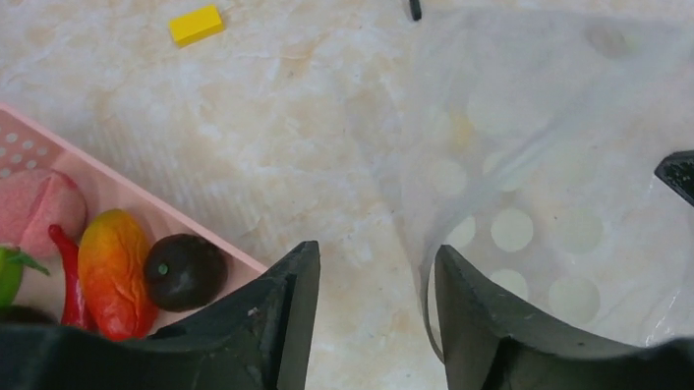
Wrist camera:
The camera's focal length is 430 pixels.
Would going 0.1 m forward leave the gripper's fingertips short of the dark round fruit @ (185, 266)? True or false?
False.
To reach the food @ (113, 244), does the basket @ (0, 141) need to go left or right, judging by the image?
Right.
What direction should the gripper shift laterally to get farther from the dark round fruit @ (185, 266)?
Right.
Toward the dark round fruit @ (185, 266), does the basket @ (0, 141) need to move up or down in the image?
Down.
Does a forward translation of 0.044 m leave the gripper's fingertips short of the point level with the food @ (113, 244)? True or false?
True.
